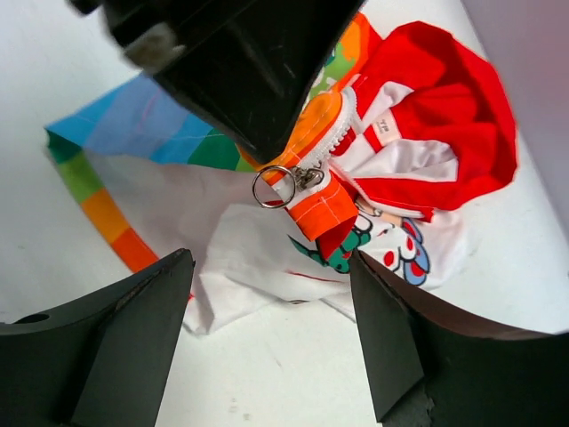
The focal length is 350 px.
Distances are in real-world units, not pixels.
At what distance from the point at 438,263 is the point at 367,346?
0.270 m

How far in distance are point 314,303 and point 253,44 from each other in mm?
295

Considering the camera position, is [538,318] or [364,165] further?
[538,318]

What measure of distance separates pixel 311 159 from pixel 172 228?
0.582 ft

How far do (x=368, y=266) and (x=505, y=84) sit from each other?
593 mm

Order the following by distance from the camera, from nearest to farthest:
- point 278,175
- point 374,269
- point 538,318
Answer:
point 374,269 < point 278,175 < point 538,318

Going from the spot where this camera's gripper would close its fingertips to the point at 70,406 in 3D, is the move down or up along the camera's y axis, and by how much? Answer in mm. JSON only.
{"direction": "down", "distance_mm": 21}

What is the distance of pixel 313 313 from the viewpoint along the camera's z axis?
35.4 centimetres

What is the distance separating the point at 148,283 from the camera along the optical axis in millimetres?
102

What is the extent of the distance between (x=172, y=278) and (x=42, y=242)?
19.6cm

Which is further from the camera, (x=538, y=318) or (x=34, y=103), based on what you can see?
(x=538, y=318)

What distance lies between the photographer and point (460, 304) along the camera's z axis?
45.7 cm

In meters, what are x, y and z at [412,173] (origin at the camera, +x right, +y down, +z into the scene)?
(0.141, -0.050, 0.386)

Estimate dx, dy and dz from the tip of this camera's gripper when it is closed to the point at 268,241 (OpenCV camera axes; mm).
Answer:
(-9, 5, 177)

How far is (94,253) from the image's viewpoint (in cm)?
27.3

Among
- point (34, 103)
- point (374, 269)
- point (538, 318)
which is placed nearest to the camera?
point (374, 269)

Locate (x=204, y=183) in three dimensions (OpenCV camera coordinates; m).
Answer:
(-0.072, -0.032, 0.317)

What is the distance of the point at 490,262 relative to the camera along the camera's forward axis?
49.6 cm

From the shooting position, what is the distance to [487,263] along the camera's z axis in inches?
19.42

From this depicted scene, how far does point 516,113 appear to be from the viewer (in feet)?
1.856

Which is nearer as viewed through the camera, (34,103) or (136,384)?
(136,384)

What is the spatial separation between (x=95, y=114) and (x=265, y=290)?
202 mm

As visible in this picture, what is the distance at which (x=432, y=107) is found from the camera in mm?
443

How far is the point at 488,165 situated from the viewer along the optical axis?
1.520 ft

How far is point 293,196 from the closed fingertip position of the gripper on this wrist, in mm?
36

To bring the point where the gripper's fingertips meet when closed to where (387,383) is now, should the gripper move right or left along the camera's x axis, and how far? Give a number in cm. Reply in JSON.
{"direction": "right", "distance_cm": 3.5}

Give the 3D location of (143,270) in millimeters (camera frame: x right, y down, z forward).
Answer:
(-46, 17, 112)
